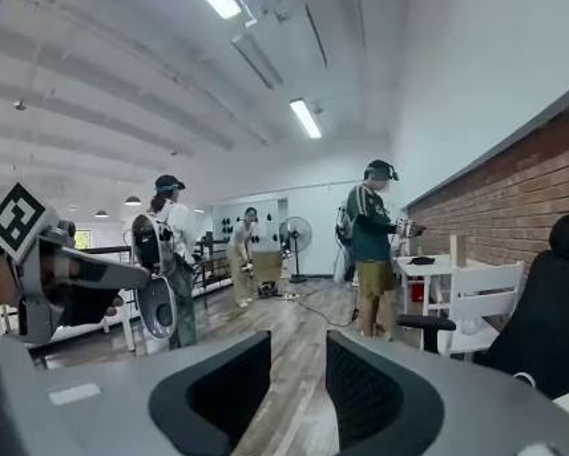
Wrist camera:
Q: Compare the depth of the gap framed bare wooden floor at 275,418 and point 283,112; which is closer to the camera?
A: The gap framed bare wooden floor at 275,418
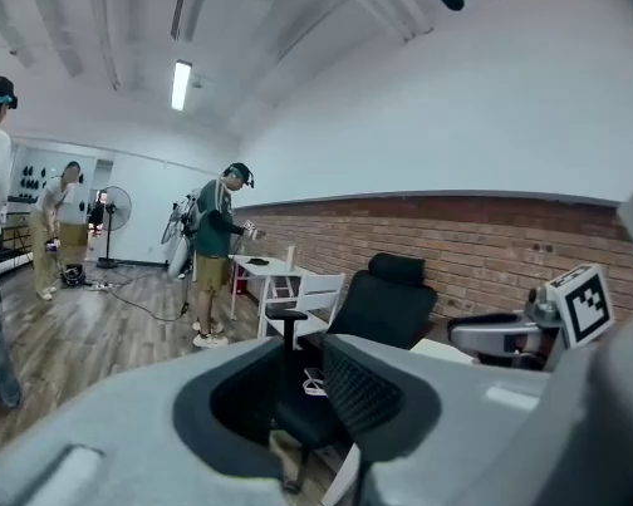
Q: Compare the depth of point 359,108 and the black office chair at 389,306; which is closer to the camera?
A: The black office chair at 389,306
